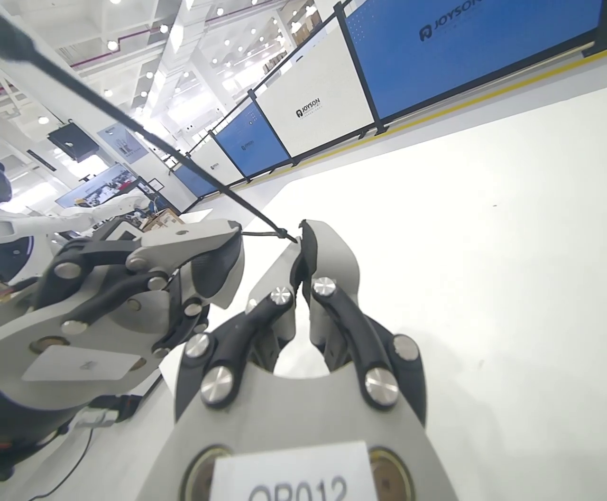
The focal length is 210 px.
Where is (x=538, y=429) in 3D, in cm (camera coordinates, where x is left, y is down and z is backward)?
(-13.3, 11.8, -12.6)

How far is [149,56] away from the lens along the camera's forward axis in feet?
12.07

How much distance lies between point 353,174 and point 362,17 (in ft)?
5.29

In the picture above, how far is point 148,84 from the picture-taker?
4.11 m

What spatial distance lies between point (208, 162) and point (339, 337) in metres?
4.01

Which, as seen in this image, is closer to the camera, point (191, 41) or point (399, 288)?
point (399, 288)

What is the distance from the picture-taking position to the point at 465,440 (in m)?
0.14

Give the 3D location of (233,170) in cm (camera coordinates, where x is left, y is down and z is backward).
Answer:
(137.4, -101.9, -335.1)

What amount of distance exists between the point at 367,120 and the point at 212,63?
13.915 feet

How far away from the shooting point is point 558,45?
1161 millimetres

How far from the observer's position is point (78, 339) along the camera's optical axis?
0.11 meters

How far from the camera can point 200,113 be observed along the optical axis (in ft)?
14.81

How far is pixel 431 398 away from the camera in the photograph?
0.16 meters

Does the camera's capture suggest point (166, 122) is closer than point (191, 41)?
No

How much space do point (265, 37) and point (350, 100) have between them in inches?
157.87

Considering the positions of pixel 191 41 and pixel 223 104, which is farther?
pixel 223 104

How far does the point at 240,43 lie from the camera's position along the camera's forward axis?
425.5 centimetres
